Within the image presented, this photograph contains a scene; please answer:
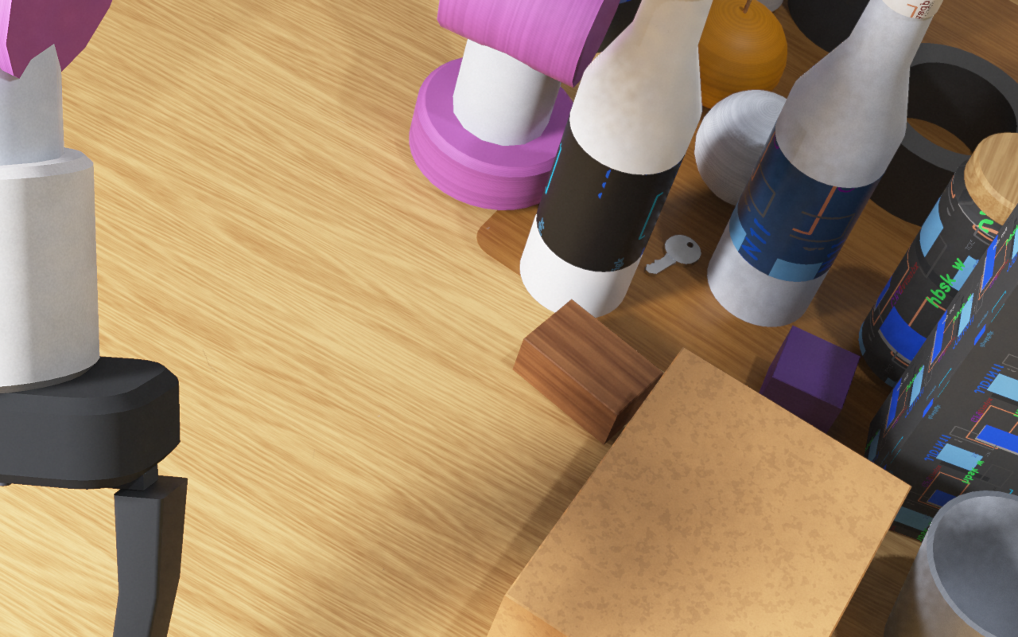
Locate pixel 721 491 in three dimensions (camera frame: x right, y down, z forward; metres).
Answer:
(0.095, 0.077, 0.744)

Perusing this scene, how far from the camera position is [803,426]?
77.7 centimetres

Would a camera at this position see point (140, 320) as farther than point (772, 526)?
Yes

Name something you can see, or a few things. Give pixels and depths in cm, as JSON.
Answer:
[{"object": "key", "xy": [675, 255], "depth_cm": 93.1}]

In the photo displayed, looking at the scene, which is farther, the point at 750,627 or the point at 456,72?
the point at 456,72

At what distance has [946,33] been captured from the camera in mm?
1107

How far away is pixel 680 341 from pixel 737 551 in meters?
0.19

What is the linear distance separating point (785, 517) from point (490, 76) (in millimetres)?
285

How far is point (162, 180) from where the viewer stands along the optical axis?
2.924 feet

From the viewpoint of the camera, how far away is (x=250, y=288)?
0.86 metres

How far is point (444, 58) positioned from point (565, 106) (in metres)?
0.10

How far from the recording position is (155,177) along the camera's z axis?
0.89 m

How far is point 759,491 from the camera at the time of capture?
0.75 meters

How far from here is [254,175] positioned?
2.974 feet

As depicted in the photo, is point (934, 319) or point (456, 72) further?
point (456, 72)

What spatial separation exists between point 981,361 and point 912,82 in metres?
0.32

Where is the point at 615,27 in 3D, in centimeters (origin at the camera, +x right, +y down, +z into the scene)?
(6.4, -17.6, 101.2)

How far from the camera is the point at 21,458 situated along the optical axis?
0.51 metres
